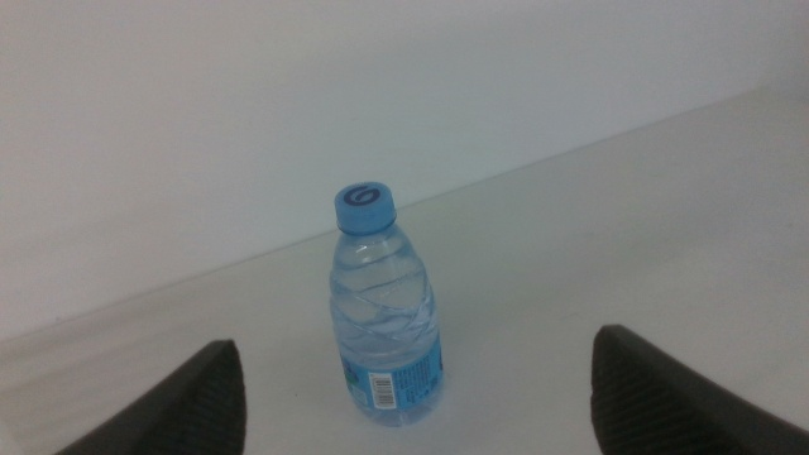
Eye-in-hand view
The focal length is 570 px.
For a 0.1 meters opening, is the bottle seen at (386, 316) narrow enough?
yep
